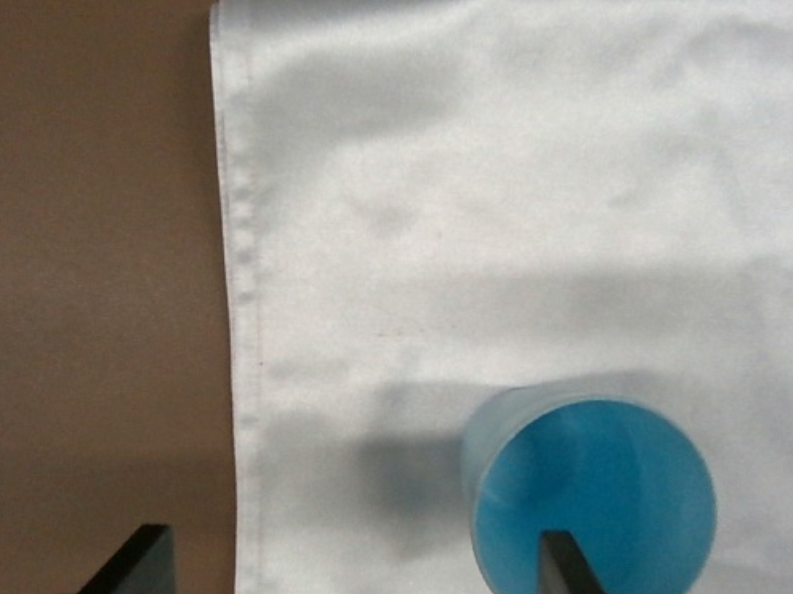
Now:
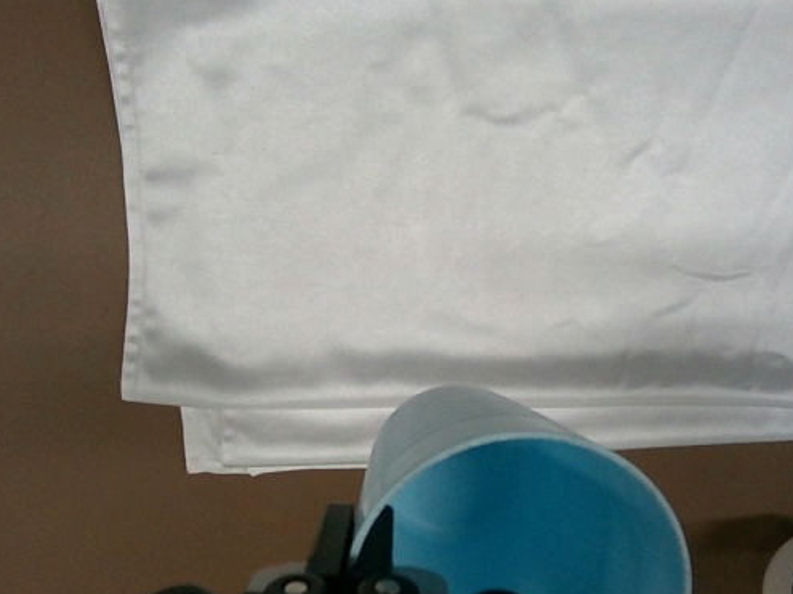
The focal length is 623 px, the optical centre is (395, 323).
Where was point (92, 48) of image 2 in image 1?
[190, 177]
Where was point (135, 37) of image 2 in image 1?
[267, 163]
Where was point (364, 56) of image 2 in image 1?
[605, 187]
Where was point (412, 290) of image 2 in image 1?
hidden
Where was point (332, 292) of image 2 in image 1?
hidden
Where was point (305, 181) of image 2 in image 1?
[516, 372]
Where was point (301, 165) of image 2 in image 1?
[511, 348]
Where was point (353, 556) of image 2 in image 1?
on the gripper
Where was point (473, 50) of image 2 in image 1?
[761, 176]
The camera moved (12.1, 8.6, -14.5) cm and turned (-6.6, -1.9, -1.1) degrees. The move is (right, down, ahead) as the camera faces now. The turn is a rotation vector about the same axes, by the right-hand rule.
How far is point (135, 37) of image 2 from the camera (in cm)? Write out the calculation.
Same point in image 1: (267, 163)
Lens distortion: small
Corrected for the turn = (267, 163) rotated by (6.6, 1.9, 1.1) degrees = (288, 83)
Disparity in x = 288 - 135 = 153 px
Pixels from centre = 288 - 395 = -107 px
Depth = (focal length * move right - pixels from centre * move ahead) / disparity = (623 * 12.1 - (-107) * (-14.5)) / 153 = (7538.3 - 1551.5) / 153 = 5986.8 / 153 = 39.1 cm
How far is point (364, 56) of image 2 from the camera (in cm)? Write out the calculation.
Same point in image 1: (605, 187)
Lens distortion: small
Corrected for the turn = (605, 187) rotated by (6.6, 1.9, 1.1) degrees = (639, 112)
Disparity in x = 639 - 364 = 275 px
Pixels from centre = 639 - 395 = 244 px
Depth = (focal length * move right - pixels from centre * move ahead) / disparity = (623 * 12.1 - 244 * (-14.5)) / 275 = (7538.3 - (-3538)) / 275 = 11076.3 / 275 = 40.3 cm
